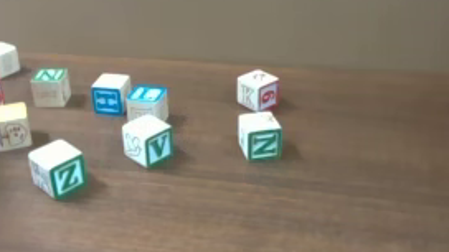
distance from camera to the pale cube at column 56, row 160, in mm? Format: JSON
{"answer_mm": 405}

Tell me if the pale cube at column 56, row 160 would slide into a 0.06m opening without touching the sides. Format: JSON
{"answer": true}

